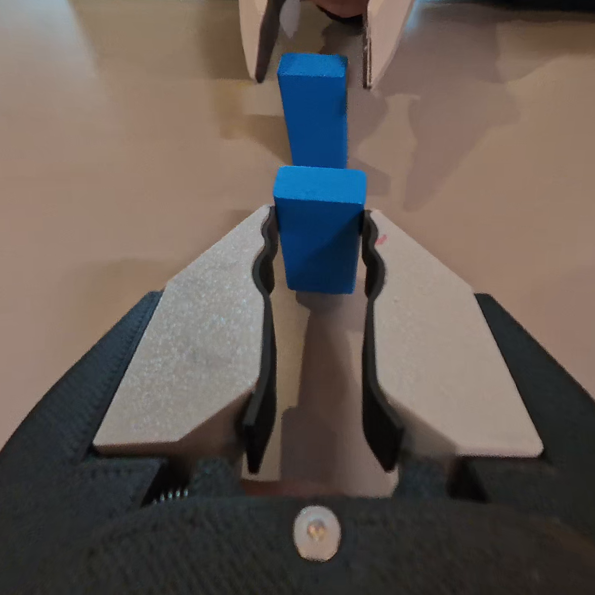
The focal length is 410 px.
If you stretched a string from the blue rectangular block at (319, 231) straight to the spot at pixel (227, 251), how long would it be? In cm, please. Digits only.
4
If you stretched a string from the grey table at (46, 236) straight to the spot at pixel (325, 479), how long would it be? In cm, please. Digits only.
18
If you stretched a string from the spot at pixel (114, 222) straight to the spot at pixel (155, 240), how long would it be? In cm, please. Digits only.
3
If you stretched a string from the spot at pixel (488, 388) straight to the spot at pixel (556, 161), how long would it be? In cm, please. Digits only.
19
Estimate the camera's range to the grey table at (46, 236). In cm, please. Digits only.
22
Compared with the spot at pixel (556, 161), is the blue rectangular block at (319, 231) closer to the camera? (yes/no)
yes
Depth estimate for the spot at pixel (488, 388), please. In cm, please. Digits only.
7
